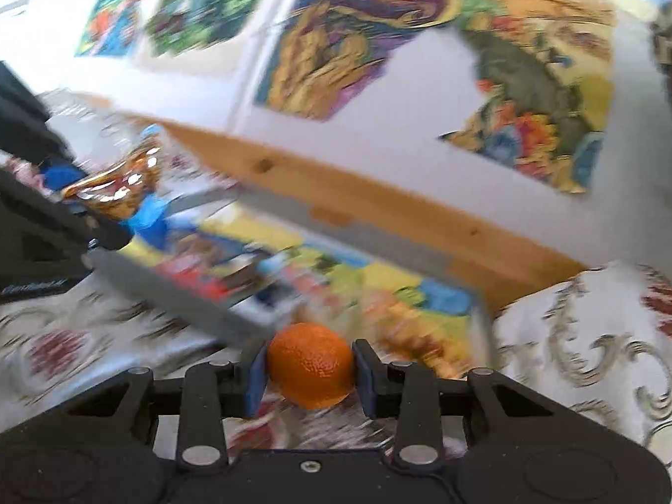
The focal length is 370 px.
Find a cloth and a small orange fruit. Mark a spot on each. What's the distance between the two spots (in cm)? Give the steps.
Cloth: at (610, 343), depth: about 22.2 cm
Small orange fruit: at (310, 361), depth: about 12.2 cm
Difference in the image plane: about 24.5 cm
Depth difference = 22.2 - 12.2 = 10.0 cm
Distance = sqrt(difference in the image plane^2 + depth difference^2) = sqrt(24.5^2 + 10.0^2) = 26.5 cm
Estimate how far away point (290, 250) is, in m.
0.442
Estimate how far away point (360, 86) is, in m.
0.497
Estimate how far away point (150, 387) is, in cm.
8.2
